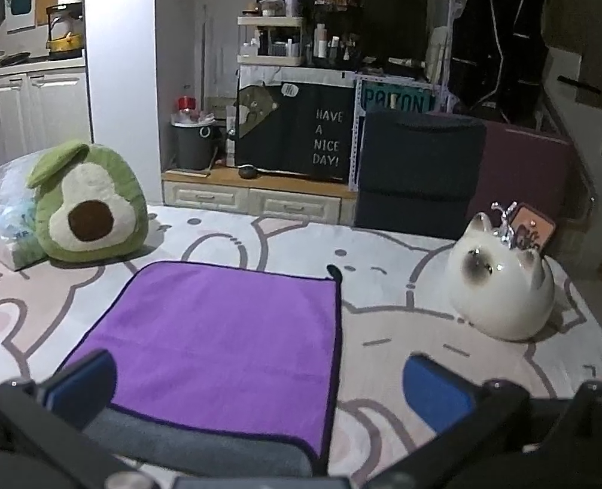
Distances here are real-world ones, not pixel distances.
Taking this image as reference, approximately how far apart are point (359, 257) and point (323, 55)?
65.88 inches

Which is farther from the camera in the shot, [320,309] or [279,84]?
[279,84]

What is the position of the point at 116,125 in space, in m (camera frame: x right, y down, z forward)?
(-1.004, -0.660, 2.240)

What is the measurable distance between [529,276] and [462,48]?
1671mm

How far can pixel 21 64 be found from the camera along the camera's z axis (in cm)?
213.2

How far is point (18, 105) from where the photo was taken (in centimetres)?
225.3

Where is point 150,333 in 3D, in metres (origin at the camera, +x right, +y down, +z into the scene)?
(-0.174, 0.104, 0.489)

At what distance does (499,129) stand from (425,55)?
770 mm

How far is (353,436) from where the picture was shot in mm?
392

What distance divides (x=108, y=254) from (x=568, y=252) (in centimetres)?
243.4

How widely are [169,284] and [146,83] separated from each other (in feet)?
6.151

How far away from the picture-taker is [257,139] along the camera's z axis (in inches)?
90.86

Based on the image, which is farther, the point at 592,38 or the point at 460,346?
the point at 592,38

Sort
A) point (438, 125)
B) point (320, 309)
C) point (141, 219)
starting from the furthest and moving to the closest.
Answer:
point (438, 125), point (141, 219), point (320, 309)

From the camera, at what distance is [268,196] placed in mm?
2328

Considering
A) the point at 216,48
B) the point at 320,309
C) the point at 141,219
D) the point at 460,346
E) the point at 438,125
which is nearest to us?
the point at 460,346

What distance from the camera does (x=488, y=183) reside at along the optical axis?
6.102 feet

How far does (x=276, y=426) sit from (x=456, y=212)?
3.773 feet

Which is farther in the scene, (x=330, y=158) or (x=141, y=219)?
(x=330, y=158)

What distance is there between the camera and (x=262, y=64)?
2116mm

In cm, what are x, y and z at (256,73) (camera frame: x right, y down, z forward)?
(-21.4, -87.0, 213.7)

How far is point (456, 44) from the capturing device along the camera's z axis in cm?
180.0

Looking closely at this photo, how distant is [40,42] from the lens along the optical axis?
243.6 cm
